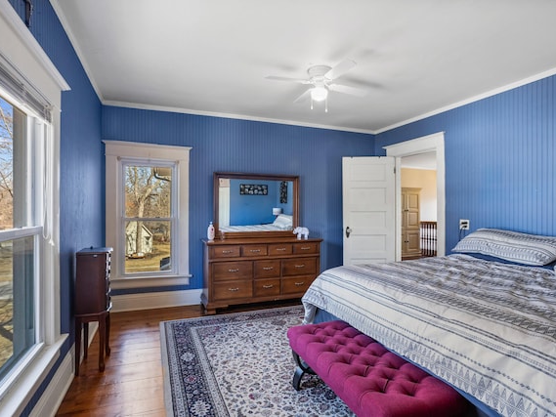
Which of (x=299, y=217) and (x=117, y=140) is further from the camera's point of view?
(x=299, y=217)

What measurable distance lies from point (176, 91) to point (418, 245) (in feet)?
24.4

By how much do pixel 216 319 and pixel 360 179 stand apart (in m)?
2.81

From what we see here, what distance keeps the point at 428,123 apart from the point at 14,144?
166 inches

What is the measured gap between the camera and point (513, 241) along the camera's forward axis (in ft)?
8.79

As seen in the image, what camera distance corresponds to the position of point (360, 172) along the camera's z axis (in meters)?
4.60

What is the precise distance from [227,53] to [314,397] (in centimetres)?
263

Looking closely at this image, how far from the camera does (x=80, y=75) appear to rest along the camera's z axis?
8.48ft

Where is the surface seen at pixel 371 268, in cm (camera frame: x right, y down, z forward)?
(74, 47, 243)

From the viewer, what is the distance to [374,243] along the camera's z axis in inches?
181

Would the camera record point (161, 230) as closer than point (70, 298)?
No

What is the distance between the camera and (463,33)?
2.20 m

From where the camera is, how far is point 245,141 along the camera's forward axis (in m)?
4.21

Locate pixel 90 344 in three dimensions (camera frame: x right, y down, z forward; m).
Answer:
(-1.71, 1.24, 2.80)

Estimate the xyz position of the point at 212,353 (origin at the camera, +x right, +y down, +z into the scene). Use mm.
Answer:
(-550, 1213, 2573)

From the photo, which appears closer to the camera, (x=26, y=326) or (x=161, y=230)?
(x=26, y=326)

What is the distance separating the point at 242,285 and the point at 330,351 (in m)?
2.01

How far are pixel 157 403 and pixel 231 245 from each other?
1.87 m

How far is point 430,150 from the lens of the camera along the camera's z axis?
4070mm

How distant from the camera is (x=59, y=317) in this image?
1981 mm

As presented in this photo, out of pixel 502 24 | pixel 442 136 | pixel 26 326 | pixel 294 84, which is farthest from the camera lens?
pixel 442 136

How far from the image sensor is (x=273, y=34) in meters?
2.22

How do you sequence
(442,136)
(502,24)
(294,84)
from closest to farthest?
(502,24)
(294,84)
(442,136)
